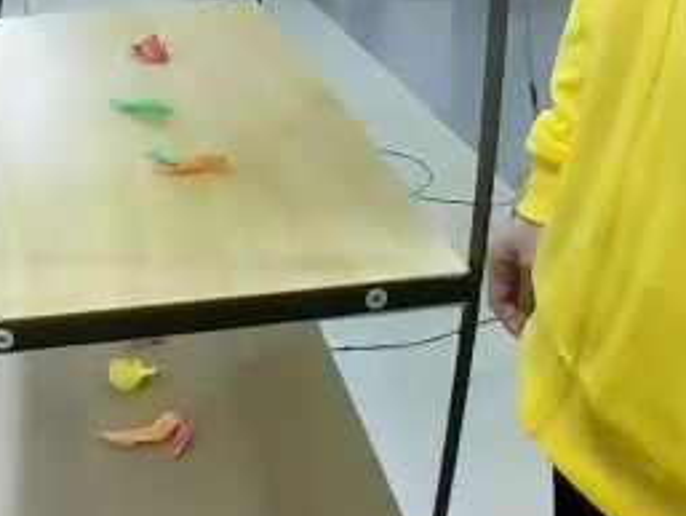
Relative to the camera, the point at column 310, row 380 sits at a depth of 549 mm.
The actual distance between the shelf near column 44, row 193 and the point at column 588, row 330 is close to 377 mm.
The shelf near column 44, row 193 has a depth from the camera of 381 mm.
The estimated depth of the point at column 100, row 429 from the camera is 500 mm.
Along the camera's viewing axis, the point at column 142, row 434 is 493 mm out.
